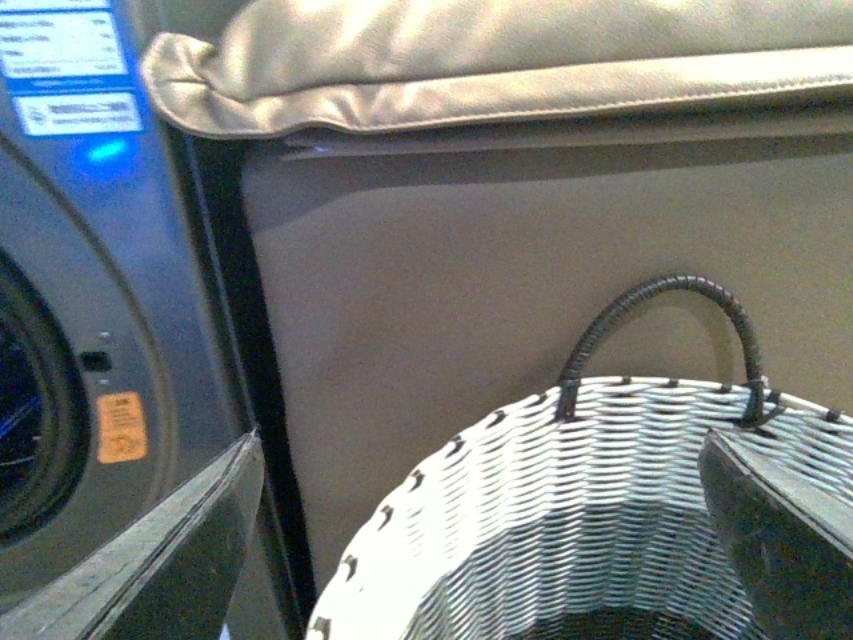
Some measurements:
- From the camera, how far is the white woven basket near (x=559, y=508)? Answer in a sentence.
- The z-distance from the camera to the white woven basket near (x=559, y=508) is 42.6 centimeters.
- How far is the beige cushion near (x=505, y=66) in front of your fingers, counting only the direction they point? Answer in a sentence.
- In the pointing direction, the distance still to close between the jaws and the beige cushion near (x=505, y=66) is 25.0 centimeters.
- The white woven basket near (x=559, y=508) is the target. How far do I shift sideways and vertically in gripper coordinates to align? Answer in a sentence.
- Aligning the claw with the white woven basket near (x=559, y=508) in the tool frame takes 9.8 centimeters to the right and 27.0 centimeters down.
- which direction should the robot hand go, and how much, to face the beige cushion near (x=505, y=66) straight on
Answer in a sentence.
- Along its own axes, the gripper should go toward the beige cushion near (x=505, y=66) by 3.5 centimeters to the right and 4.8 centimeters up.
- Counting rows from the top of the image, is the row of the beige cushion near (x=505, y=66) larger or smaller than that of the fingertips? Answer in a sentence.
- The row number is smaller for the beige cushion near (x=505, y=66).
